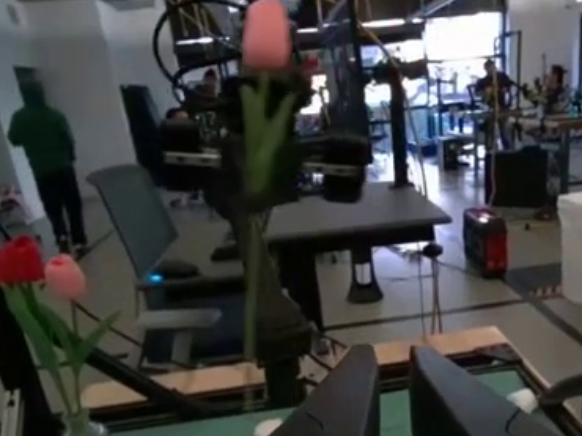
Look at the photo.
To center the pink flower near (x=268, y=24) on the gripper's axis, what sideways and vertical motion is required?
0.078 m left; 0.105 m up

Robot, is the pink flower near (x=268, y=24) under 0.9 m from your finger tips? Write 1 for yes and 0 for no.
1

